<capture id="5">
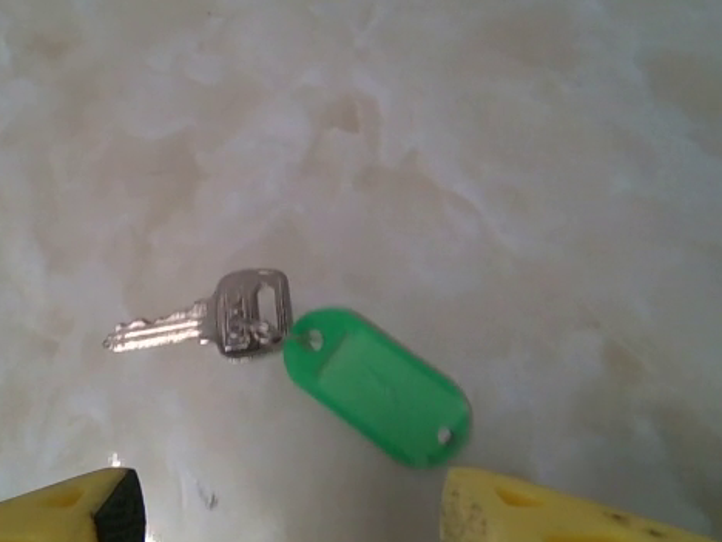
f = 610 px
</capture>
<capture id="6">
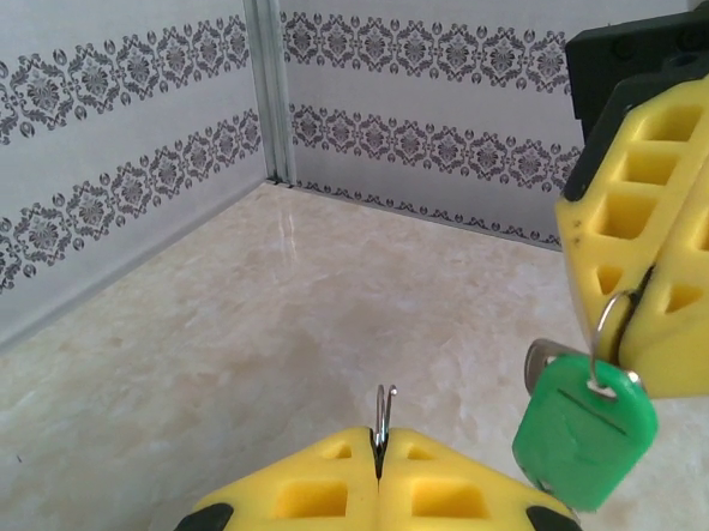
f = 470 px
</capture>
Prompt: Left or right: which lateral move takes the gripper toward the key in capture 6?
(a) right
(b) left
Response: a

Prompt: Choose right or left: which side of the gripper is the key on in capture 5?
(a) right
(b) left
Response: b

